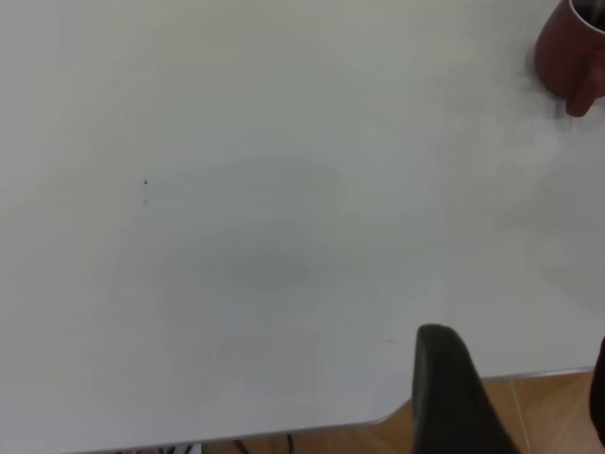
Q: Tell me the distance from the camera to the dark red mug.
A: 539 mm.
